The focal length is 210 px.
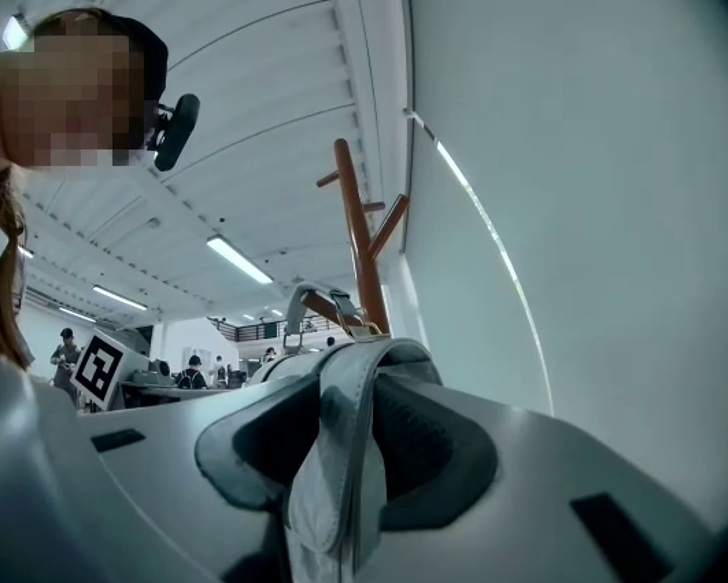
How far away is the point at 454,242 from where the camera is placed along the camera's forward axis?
1.045m

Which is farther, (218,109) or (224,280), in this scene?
(224,280)

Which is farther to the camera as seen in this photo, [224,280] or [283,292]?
[283,292]

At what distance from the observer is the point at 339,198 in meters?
2.043

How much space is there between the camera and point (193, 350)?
413.4 cm

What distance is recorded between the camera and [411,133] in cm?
114.4

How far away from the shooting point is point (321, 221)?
234.0 cm

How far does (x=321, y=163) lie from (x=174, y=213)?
5.426 ft

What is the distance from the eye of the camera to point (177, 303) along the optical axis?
3621 mm

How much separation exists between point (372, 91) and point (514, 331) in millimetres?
1495

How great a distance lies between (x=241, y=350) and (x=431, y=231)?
16.271 ft

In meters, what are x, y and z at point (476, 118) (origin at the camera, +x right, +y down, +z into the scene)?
(0.406, -0.584, 0.540)

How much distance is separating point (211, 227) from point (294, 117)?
5.289 feet

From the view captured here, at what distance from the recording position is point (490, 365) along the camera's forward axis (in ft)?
2.900

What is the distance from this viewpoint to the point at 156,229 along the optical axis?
172.6 centimetres

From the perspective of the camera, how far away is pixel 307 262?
3133 millimetres

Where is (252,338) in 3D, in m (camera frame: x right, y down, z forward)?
(-2.632, 1.160, 4.536)

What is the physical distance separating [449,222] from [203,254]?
3009 mm

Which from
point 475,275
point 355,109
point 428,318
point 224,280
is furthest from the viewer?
point 224,280

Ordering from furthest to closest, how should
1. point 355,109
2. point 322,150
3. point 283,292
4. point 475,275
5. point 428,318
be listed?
point 283,292, point 428,318, point 322,150, point 355,109, point 475,275

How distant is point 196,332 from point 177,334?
0.497 m

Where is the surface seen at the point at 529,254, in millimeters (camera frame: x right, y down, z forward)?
(484, -97, 518)

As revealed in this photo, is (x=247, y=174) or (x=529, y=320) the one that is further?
(x=247, y=174)
